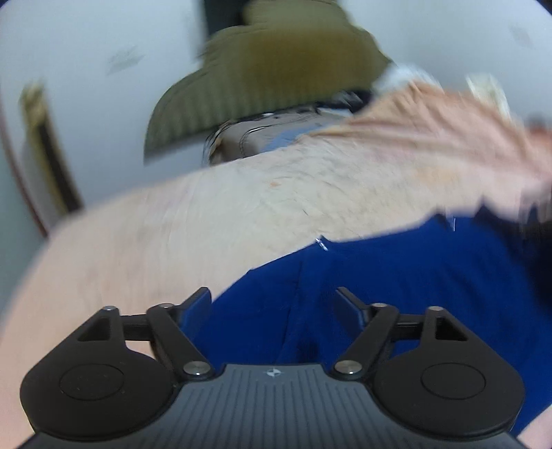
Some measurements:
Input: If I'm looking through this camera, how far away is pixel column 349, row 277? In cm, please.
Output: 25.3 centimeters
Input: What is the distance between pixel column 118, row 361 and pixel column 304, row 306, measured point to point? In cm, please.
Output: 19.4 centimeters
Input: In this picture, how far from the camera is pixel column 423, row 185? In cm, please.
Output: 38.5 centimeters
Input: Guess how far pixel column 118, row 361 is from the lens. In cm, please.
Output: 5.7 centimeters
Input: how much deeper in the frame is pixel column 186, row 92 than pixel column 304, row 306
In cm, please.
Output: 88.9 centimeters
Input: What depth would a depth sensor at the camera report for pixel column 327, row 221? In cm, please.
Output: 35.6 centimeters
